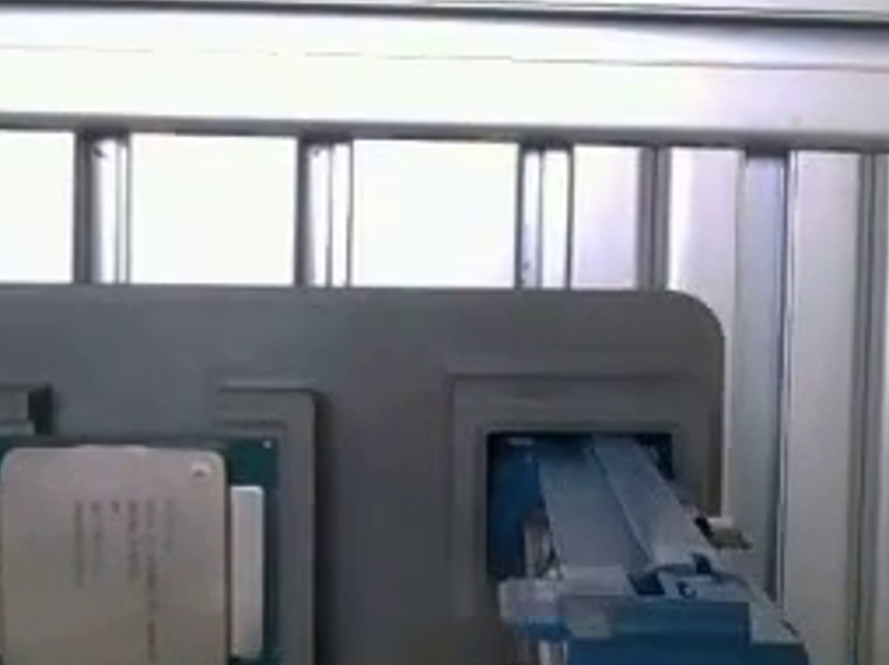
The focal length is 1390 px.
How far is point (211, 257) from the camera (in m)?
0.26
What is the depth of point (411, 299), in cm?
23.1
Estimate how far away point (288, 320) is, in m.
0.23
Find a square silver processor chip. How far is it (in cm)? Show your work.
Location: (110, 526)
Endpoints: (1, 572), (225, 572)
Span in the image = 225 - 1 = 224 px
Physical span ≈ 3.7 cm
Distance = focal length × physical span / span in the image = 1390 × 3.7 / 224 = 23.0 cm
